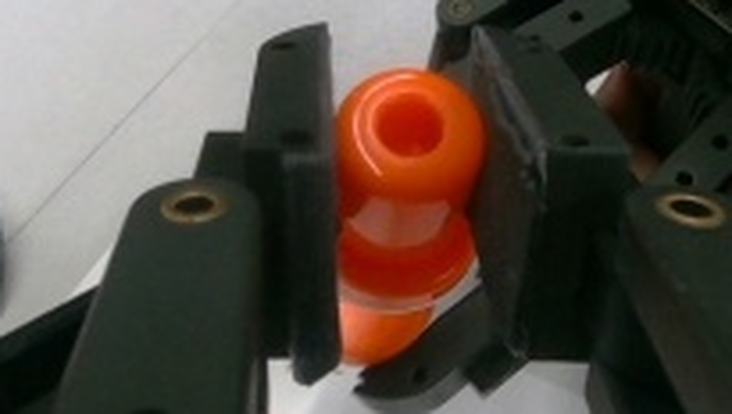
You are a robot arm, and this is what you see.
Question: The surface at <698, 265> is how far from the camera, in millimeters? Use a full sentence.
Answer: Looking through the camera, the surface at <698, 265> is about 65 mm away.

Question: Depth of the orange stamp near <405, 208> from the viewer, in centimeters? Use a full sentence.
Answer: In this image, the depth of the orange stamp near <405, 208> is roughly 9.6 cm.

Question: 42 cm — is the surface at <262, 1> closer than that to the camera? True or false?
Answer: True.

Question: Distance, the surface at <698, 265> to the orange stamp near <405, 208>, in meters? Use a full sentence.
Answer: Going straight from the surface at <698, 265> to the orange stamp near <405, 208> covers 0.038 m.

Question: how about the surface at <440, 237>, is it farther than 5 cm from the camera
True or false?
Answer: True.

